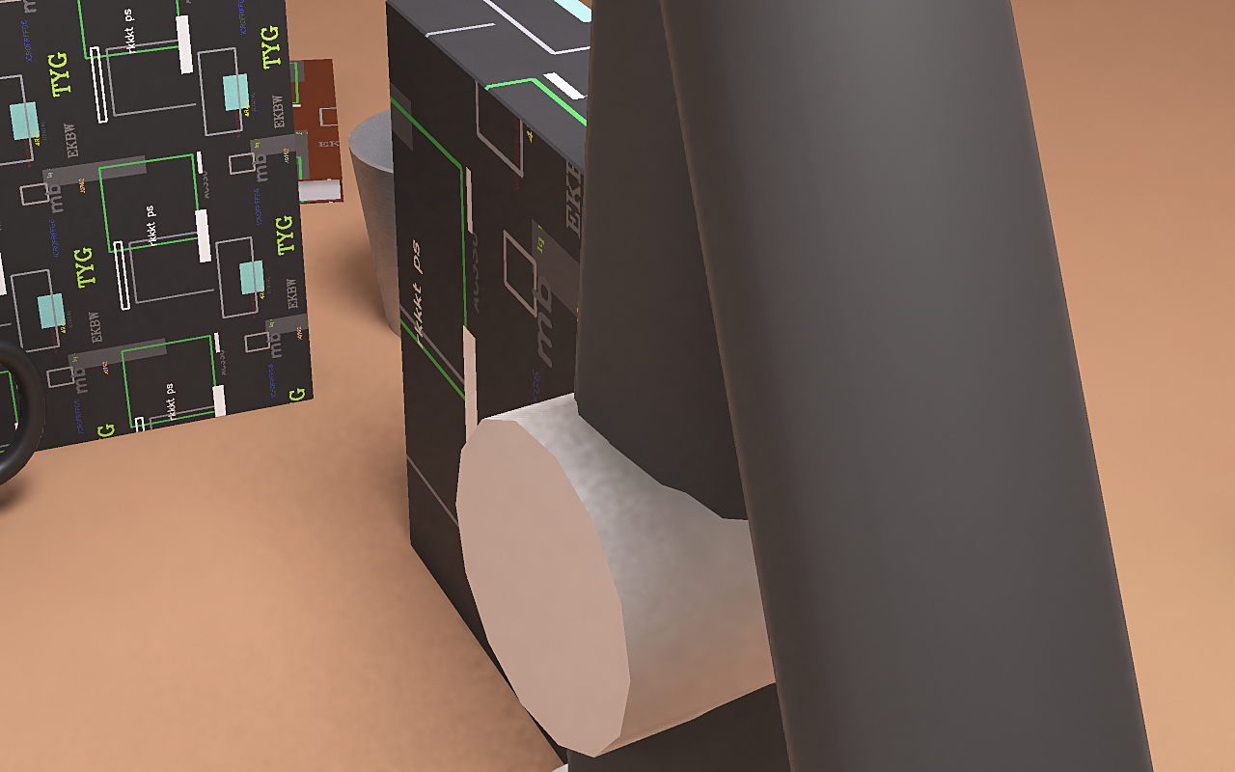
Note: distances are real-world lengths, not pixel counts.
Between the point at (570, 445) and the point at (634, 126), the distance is 0.086m.
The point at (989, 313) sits 0.379m from the camera.
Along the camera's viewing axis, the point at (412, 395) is 0.757m out.
